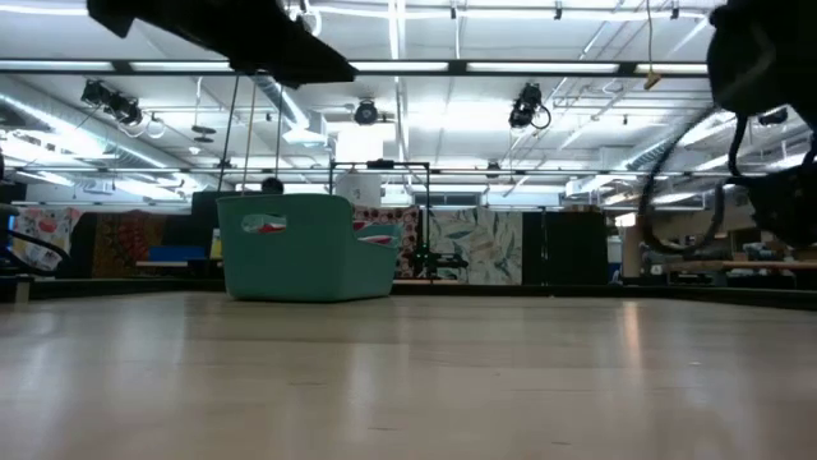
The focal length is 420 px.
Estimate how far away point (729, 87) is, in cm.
25.4
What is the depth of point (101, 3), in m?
0.33
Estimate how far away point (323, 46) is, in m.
0.31
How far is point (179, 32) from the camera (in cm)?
25.7
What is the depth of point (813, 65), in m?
0.22
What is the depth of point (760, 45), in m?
0.24
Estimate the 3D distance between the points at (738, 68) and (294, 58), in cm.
29.1
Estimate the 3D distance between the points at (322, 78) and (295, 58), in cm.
4.3
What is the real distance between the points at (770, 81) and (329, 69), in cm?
27.9
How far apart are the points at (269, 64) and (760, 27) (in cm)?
31.4
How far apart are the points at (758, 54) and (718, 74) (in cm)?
2.2
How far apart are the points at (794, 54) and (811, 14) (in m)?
0.02
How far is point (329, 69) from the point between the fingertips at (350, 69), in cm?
2.3
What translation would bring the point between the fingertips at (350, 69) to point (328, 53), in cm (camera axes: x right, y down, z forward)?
-1.4, -0.5, -2.0
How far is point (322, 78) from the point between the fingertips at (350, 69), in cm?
3.3
